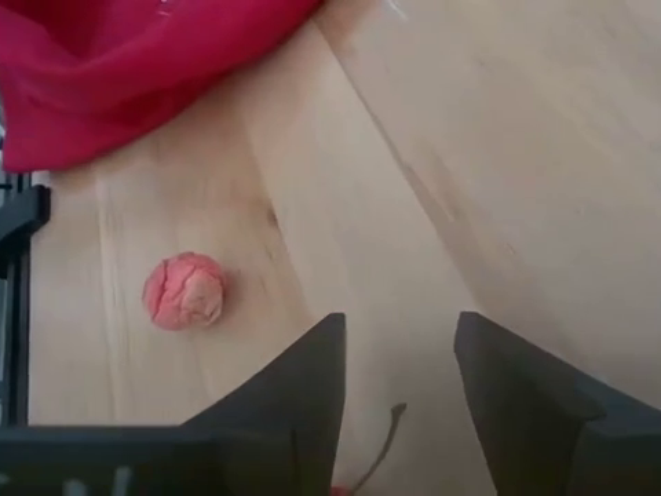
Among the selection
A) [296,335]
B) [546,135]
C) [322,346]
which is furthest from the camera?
[296,335]

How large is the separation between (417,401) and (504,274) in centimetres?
3.9

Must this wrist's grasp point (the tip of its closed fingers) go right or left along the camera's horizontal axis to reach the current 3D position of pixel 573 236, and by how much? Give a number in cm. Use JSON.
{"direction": "right", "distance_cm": 3.9}

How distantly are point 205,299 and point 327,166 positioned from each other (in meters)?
0.06

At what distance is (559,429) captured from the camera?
61 millimetres

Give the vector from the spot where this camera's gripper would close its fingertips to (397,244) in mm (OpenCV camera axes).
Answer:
(0, -20, 21)

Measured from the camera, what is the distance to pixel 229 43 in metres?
0.17

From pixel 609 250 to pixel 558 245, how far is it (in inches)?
0.44

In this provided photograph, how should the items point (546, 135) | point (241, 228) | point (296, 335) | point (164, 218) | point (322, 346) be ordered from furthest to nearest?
point (164, 218) > point (241, 228) > point (296, 335) > point (546, 135) > point (322, 346)

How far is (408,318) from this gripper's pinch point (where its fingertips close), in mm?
12

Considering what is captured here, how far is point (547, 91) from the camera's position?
0.12m

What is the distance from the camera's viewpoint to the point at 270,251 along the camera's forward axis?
15.5 cm

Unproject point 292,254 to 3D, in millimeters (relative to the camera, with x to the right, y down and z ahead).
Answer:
(-12, 2, 149)

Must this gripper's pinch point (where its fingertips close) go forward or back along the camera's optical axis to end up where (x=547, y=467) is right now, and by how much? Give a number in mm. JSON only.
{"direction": "back", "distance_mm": 44}

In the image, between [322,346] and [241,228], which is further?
[241,228]

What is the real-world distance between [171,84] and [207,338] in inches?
4.06

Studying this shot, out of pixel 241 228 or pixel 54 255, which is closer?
pixel 241 228

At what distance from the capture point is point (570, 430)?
5.8 centimetres

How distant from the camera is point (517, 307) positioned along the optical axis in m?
0.10

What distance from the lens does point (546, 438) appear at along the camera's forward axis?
6.4 centimetres

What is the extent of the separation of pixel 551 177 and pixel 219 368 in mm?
117

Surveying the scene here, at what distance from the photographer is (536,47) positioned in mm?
123

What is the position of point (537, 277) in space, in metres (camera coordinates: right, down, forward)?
(0.050, 0.007, 0.104)

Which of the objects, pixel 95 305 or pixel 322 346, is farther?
pixel 95 305

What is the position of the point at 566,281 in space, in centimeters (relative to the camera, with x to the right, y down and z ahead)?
(5.6, 0.8, 10.0)

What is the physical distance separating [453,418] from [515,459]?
0.03 metres

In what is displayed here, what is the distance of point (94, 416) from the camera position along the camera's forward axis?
0.18 meters
